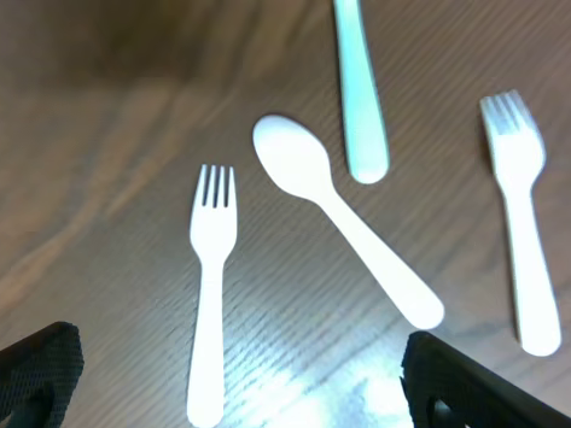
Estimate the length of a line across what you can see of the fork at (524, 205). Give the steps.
Physical span ≈ 16.5 cm
Endpoints: (506, 93), (550, 353)
Span in the image = √((550 − 506)² + (353 − 93)²) = 264 px
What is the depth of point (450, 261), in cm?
23.6
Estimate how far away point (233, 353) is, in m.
0.24
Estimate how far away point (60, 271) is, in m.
0.23
